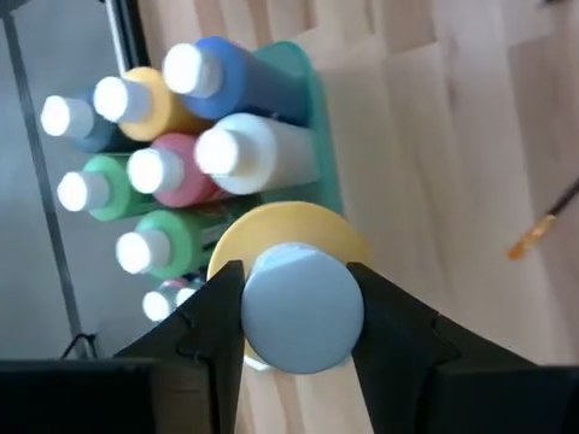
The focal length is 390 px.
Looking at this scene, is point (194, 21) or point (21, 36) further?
point (21, 36)

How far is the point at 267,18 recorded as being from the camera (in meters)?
0.36

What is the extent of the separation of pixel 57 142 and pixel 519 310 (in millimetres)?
1777

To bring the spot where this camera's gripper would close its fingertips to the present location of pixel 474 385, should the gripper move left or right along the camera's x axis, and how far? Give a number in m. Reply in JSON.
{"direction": "right", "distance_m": 0.022}

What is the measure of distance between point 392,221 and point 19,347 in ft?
7.19

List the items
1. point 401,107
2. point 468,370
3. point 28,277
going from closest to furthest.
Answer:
1. point 468,370
2. point 401,107
3. point 28,277

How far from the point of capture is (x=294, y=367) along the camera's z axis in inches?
3.30

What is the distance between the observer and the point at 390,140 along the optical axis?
0.34m

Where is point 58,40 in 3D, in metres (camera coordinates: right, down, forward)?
(-0.947, -0.725, 1.525)

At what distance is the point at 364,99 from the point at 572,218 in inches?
7.10

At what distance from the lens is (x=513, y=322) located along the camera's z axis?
1.057 ft

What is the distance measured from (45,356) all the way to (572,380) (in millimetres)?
2225

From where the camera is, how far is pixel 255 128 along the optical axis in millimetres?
227

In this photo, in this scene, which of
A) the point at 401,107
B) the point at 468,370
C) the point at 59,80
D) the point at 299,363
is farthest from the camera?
the point at 59,80

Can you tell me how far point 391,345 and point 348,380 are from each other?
0.33 metres

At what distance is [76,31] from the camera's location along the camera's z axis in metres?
1.49

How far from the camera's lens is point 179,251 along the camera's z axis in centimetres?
25.8

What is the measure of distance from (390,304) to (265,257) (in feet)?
0.11

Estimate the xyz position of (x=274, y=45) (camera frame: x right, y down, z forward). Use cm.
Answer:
(-1.2, -12.9, 29.3)

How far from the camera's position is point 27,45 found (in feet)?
5.22

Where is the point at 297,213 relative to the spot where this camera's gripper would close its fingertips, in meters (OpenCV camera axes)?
(0.000, -0.021, 0.009)

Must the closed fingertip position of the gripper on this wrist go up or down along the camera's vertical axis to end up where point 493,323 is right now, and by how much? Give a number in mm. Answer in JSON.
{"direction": "down", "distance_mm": 67}

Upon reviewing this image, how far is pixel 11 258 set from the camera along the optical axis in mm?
1797

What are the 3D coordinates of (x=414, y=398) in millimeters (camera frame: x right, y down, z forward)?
(21, 31, 67)

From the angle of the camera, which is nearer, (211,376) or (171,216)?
(211,376)

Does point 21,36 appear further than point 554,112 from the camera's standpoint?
Yes

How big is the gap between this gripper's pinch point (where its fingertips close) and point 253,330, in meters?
0.03
